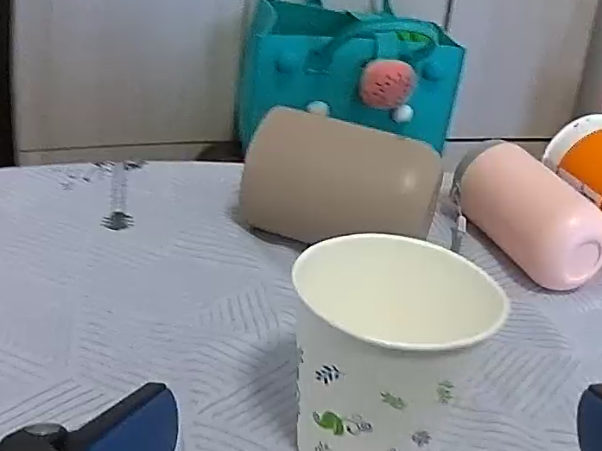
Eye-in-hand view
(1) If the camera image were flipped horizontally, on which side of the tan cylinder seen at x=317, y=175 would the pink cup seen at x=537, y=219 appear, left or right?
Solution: left
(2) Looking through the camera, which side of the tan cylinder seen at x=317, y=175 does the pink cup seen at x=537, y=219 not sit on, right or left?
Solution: left
